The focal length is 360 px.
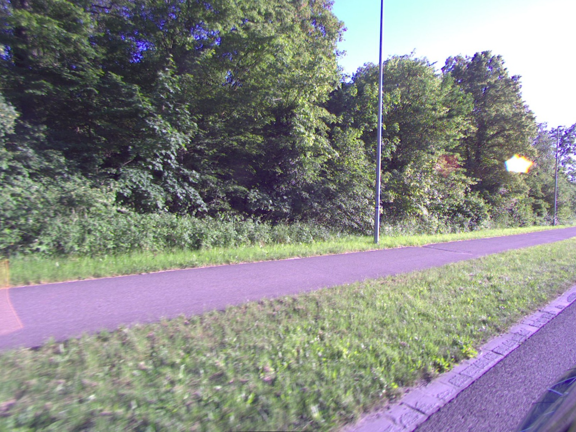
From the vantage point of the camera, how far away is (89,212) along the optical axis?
8005mm

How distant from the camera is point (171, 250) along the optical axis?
9002 mm

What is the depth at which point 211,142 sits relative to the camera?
1203cm

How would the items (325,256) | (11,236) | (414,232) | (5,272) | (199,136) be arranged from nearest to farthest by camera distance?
(5,272) < (11,236) < (325,256) < (199,136) < (414,232)

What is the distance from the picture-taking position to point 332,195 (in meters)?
14.9

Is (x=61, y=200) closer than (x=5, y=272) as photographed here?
No

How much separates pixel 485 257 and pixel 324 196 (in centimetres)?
670

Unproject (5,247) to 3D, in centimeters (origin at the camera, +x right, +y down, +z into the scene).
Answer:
(-553, 58, 674)

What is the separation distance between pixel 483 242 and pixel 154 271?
15.3m

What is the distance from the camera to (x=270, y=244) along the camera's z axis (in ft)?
36.9

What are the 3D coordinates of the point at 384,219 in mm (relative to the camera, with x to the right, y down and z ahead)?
(4427, 153, 16666)

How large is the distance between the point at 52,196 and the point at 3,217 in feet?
3.99

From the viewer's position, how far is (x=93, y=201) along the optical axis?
26.0 feet

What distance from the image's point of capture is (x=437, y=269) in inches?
347

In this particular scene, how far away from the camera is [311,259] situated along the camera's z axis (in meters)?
9.79

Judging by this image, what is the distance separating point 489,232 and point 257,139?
15678 mm

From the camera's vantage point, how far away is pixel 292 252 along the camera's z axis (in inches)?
403

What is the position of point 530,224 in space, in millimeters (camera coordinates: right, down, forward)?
(20537, 662, 31426)

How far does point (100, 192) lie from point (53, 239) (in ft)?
7.65

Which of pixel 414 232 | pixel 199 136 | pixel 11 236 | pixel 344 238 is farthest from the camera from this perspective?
pixel 414 232

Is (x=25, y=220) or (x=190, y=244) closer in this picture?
(x=25, y=220)

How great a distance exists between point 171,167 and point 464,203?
19443mm

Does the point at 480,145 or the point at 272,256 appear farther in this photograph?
the point at 480,145
